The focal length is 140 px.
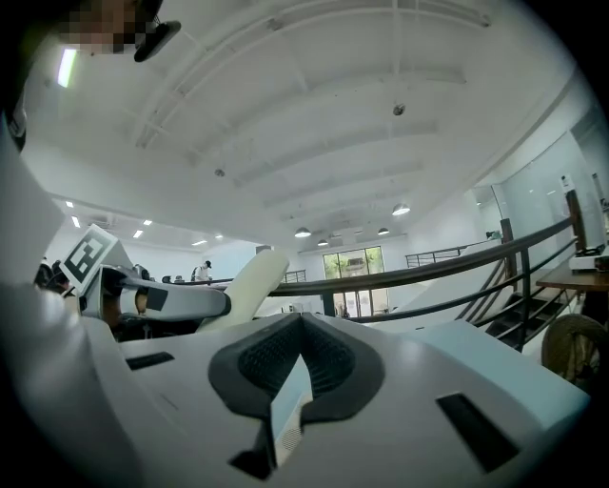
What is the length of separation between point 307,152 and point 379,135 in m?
1.861

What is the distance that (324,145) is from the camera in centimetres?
316.8

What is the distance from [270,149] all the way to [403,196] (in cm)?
530.5

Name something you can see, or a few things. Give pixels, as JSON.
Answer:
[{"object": "handset", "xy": [249, 285]}]

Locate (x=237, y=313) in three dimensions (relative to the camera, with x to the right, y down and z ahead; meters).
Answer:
(-0.073, 0.079, 0.140)

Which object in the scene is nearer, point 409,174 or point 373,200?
point 409,174

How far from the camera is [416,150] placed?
119.08 inches

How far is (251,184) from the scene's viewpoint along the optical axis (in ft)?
14.026

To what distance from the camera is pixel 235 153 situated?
2.949 m

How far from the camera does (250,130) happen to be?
2.427 metres

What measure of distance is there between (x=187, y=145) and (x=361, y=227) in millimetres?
7346

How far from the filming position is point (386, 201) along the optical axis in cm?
538.2

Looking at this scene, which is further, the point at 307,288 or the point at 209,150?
the point at 209,150

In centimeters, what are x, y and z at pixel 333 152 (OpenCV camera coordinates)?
(78.5, -233.7, 341.6)

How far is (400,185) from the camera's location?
452.6 centimetres

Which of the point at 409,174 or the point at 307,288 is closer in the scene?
the point at 307,288

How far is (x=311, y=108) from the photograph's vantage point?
2.157m

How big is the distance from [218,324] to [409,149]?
496.9 centimetres
